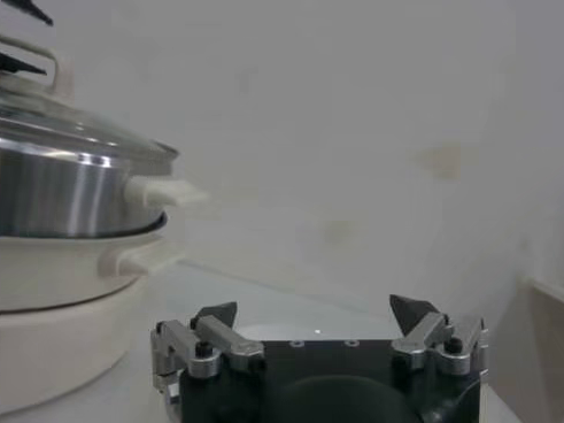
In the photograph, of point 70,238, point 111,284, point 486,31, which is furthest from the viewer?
point 486,31

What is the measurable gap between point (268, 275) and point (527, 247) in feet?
1.657

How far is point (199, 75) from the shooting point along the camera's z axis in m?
0.679

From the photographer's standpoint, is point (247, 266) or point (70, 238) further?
point (247, 266)

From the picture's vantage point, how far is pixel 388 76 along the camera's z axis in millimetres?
669

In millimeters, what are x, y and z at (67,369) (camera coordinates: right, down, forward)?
(-171, 126, 309)

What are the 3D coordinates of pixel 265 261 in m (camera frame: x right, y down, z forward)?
(-0.029, 0.092, 0.704)

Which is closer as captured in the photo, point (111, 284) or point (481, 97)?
point (111, 284)

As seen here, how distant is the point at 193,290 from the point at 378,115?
0.436 metres

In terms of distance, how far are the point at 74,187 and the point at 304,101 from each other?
1.569 ft

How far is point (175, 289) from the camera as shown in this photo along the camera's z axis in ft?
1.947

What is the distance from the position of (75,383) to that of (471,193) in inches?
26.44

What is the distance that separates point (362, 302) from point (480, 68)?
48.0 centimetres

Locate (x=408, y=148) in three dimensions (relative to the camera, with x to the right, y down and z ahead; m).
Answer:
(0.231, -0.114, 0.684)

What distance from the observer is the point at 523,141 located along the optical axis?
27.04 inches

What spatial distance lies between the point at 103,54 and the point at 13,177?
52.0cm

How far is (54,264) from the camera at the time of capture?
27.6 cm

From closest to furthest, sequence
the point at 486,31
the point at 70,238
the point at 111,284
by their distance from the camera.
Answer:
the point at 70,238 < the point at 111,284 < the point at 486,31

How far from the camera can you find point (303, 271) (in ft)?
2.324

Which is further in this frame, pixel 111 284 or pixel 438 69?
pixel 438 69

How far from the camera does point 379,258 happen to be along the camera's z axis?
2.325 ft

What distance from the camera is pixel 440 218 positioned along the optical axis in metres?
0.702

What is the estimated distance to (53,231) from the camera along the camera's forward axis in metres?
0.268
